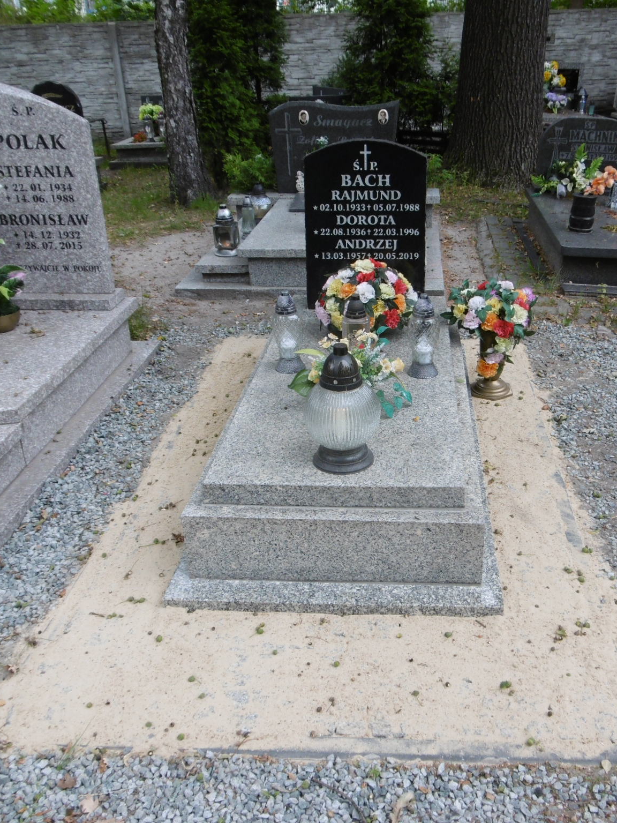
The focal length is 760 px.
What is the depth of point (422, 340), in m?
2.88
